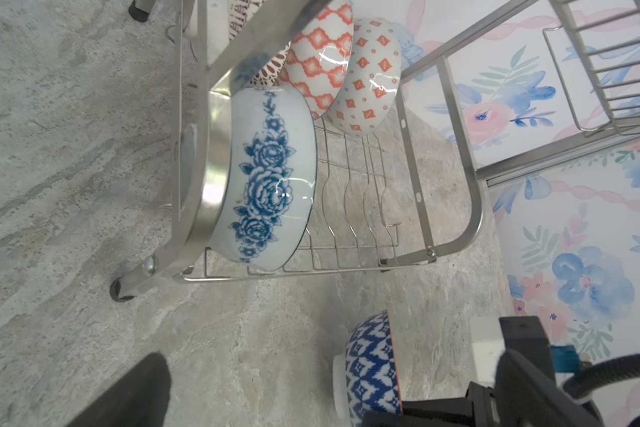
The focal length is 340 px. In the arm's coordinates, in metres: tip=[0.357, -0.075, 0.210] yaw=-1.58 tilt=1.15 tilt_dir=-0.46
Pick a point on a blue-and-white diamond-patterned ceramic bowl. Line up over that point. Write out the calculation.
Blue-and-white diamond-patterned ceramic bowl: at (372, 367)
Where the gripper would land: (116, 373)
Error right in the picture ≈ 0.164 m
Error up in the picture ≈ 0.003 m
Picture right, in the arm's axes = (cos(yaw), sin(yaw)) = (cos(-1.58), sin(-1.58)) = (-0.009, -1.000)
Picture up, in the arm's axes = (-sin(yaw), cos(yaw)) = (1.000, -0.009)
Move = error right × picture right + error up × picture up = 0.164 × (-0.009, -1.000) + 0.003 × (1.000, -0.009) = (0.002, -0.164) m
Target = tip + move = (0.357, -0.075) + (0.002, -0.164) = (0.359, -0.239) m
Length of the move = √(0.002² + (-0.164)²) = 0.164 m
Lined up to begin with (within 0.02 m)? 0.164 ≥ 0.02, so no
